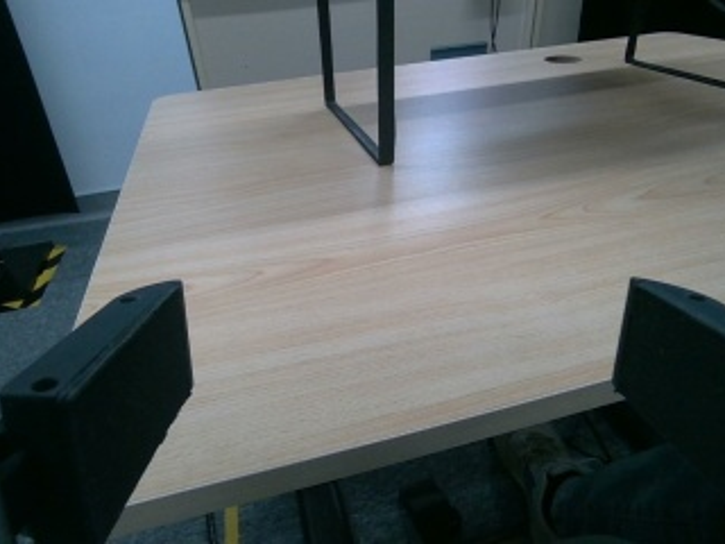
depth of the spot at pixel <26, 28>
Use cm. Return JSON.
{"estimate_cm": 162.4}
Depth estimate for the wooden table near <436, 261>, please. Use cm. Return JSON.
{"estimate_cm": 34.6}
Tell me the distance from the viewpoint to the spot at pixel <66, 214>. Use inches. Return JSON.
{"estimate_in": 76.2}
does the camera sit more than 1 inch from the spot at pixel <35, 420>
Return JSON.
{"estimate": true}
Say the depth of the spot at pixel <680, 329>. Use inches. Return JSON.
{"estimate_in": 3.3}
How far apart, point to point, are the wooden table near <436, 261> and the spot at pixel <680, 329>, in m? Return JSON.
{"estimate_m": 0.263}
